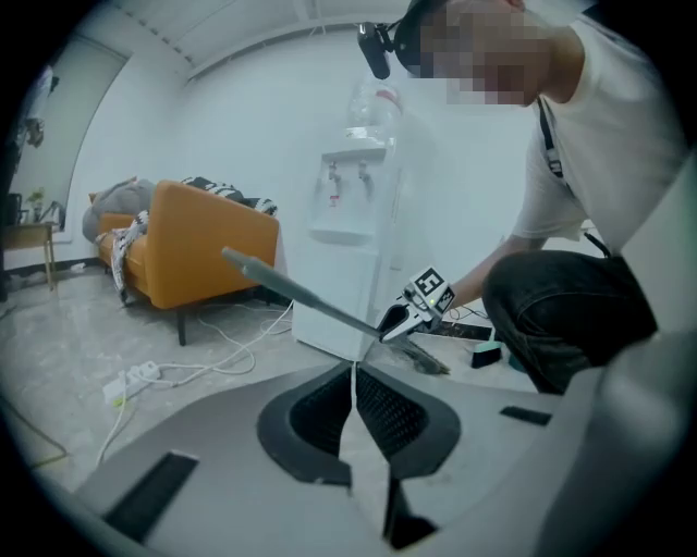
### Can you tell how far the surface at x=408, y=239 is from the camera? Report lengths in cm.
85.6

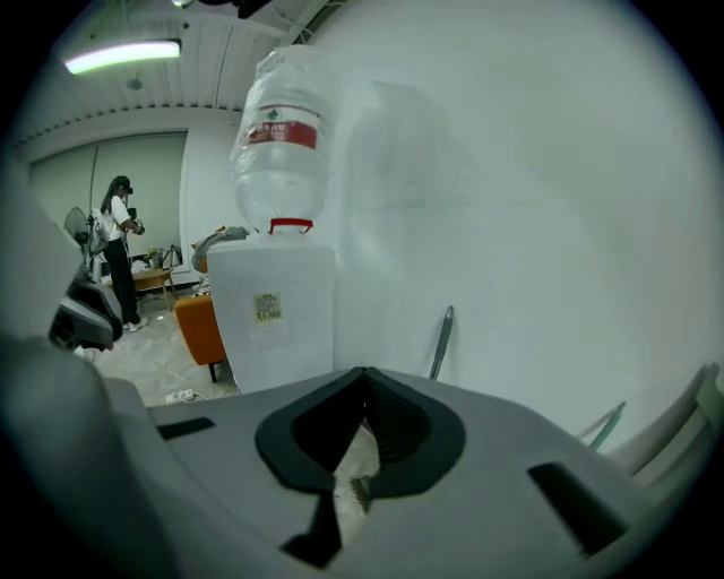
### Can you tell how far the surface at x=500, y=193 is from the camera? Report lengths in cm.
24.3

